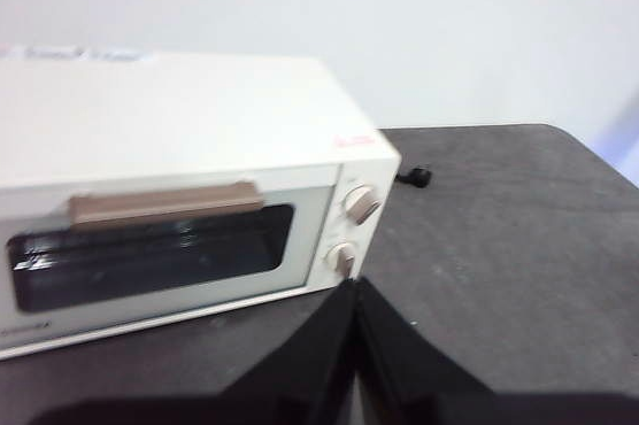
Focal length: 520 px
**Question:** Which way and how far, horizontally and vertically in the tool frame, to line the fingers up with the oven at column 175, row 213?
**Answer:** 13.3 centimetres to the left, 7.9 centimetres down

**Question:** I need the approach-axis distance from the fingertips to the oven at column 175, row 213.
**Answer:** ~24.8 centimetres

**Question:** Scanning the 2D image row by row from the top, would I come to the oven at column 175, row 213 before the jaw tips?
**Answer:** yes

